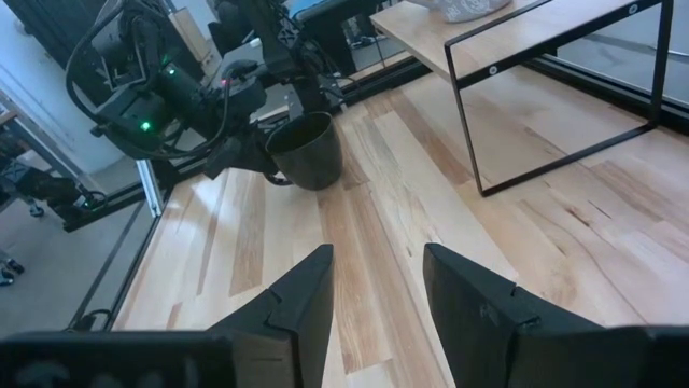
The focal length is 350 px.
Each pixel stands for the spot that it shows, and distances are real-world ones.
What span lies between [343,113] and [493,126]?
1.057 ft

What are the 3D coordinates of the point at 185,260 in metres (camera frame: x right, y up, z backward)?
(-0.245, -0.099, -0.532)

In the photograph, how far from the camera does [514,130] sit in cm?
47.1

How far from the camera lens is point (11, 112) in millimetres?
3099

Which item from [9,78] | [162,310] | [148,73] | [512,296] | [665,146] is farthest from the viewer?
[9,78]

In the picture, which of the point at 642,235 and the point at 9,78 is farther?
the point at 9,78

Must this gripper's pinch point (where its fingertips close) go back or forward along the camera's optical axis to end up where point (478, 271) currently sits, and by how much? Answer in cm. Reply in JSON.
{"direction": "back", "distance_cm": 2.6}

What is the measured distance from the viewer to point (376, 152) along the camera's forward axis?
563 millimetres

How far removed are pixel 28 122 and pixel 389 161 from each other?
4.08m

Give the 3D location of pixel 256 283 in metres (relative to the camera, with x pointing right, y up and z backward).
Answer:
(-0.111, -0.110, -0.434)

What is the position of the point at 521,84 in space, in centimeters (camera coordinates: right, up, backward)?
(27.9, 17.6, -55.0)

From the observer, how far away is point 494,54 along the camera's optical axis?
326 mm

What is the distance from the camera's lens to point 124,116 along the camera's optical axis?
40.8cm

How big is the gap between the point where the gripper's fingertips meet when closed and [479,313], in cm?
4.3

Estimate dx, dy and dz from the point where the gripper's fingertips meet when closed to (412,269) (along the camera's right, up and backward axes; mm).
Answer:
(59, -59, -254)

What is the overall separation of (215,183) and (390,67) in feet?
1.51

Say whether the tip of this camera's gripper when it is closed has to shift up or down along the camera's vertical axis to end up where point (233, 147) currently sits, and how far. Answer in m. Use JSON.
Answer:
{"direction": "up", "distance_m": 0.082}

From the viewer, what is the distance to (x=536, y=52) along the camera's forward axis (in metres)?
0.32

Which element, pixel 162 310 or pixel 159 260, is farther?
pixel 159 260

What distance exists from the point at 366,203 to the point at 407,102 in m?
0.27

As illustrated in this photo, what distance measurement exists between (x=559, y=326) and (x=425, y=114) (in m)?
0.57

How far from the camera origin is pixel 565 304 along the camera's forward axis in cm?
28.0

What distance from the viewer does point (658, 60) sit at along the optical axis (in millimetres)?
351

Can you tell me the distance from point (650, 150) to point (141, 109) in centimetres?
57.1

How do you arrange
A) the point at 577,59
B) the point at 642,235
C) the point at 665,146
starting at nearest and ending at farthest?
the point at 642,235 < the point at 665,146 < the point at 577,59

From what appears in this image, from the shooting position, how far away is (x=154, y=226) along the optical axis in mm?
657

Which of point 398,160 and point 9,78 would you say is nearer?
point 398,160
